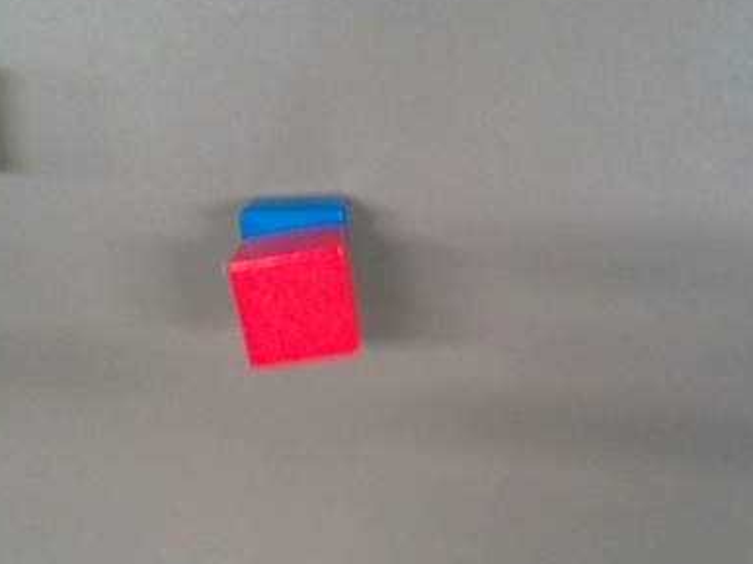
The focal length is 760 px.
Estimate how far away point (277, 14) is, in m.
0.370
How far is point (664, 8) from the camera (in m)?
0.361
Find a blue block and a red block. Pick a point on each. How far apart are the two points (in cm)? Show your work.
Blue block: pixel (293, 215), depth ≈ 35.8 cm
Red block: pixel (293, 303), depth ≈ 32.1 cm
Difference in the image plane ≈ 4.5 cm
Depth difference = 35.8 - 32.1 = 3.7 cm
Straight-line distance = sqrt(difference in the image plane^2 + depth difference^2) = sqrt(4.5^2 + 3.7^2) = 5.8 cm
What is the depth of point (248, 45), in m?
0.375
